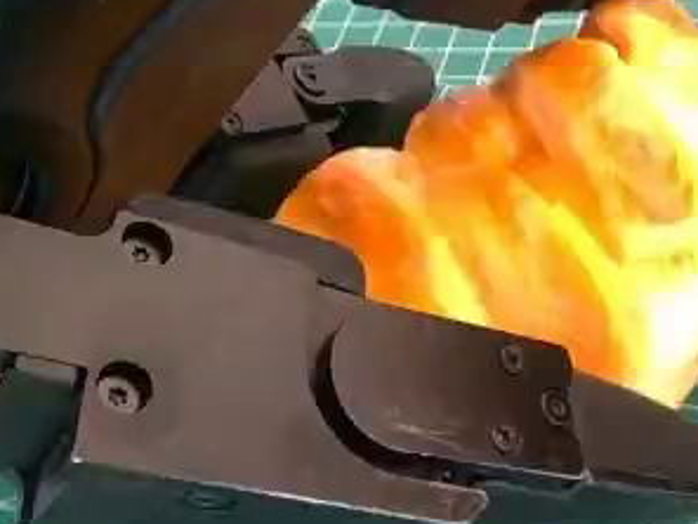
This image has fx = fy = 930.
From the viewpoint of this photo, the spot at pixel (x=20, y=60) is 64 mm away.
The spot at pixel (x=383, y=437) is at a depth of 77 mm.
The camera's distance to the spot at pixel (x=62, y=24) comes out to 64 mm.
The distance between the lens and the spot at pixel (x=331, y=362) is 78 mm.
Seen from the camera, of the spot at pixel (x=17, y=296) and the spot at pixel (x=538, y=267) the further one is the spot at pixel (x=538, y=267).
